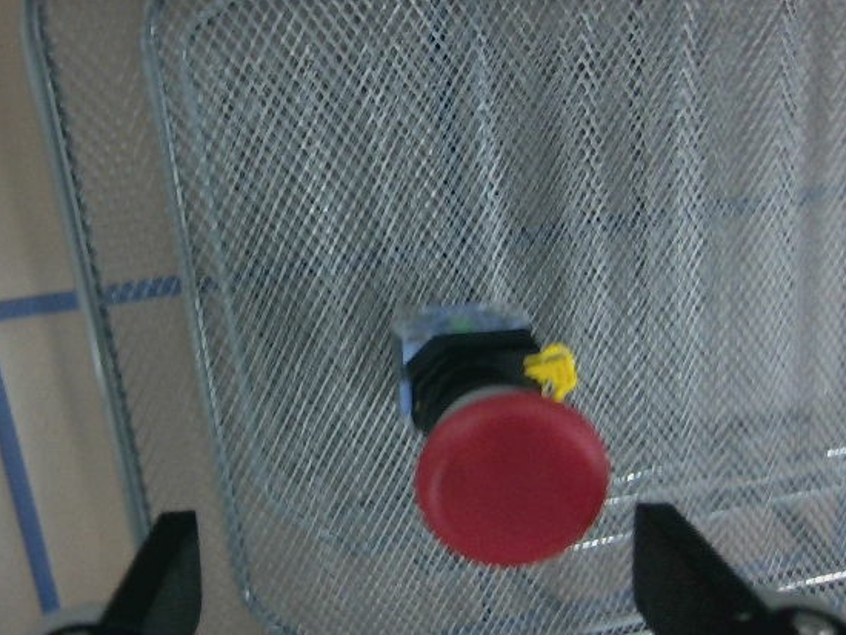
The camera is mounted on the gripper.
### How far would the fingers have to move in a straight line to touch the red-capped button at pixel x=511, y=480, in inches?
1.2 inches.

